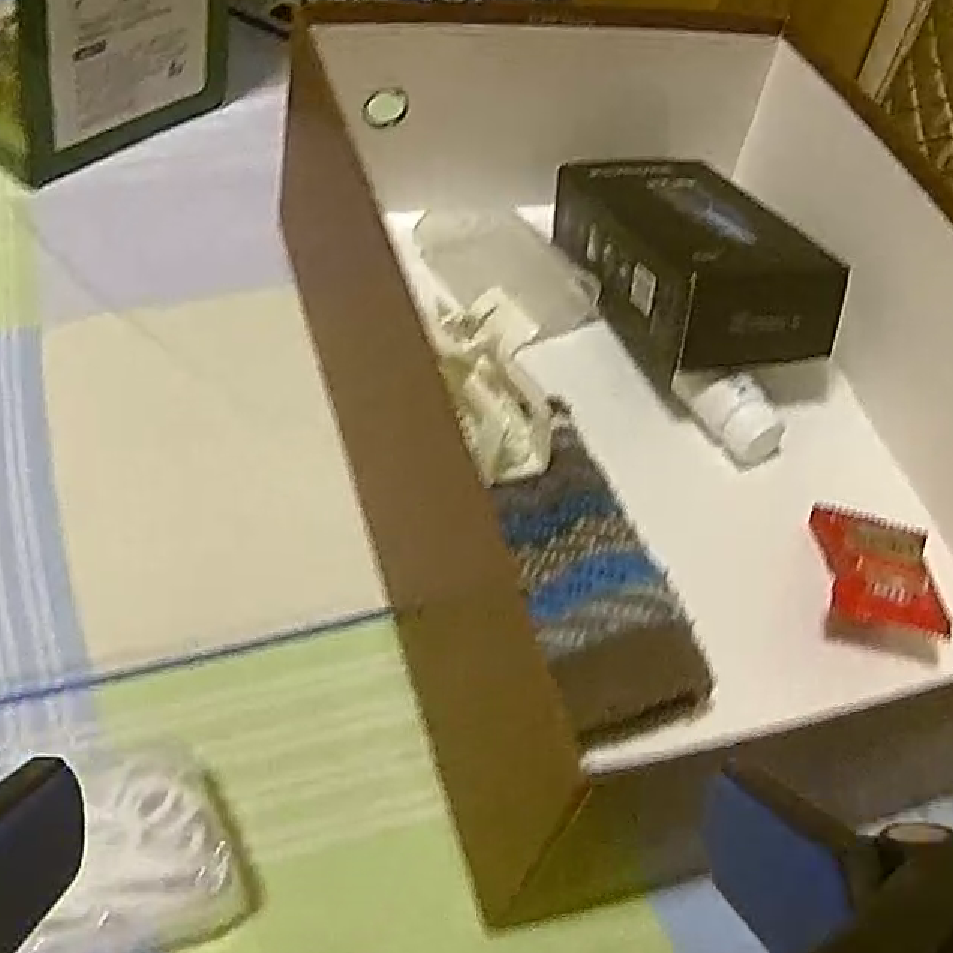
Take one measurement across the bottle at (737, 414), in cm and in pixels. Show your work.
Physical size ≈ 4.2 cm
Edge pixels: (708, 380), (773, 456)
Size in the image = √((773 − 708)² + (456 − 380)²) = 100 px
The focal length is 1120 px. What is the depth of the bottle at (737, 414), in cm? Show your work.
Distance = focal length × physical size / size in the image = 1120 × 4.2 / 100 = 47.0 cm
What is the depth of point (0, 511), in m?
0.393
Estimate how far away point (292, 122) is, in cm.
44.4
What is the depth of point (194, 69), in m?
0.539
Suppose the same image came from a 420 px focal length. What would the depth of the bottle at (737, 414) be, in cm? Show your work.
Distance = focal length × physical size / size in the image = 420 × 4.2 / 100 = 17.6 cm
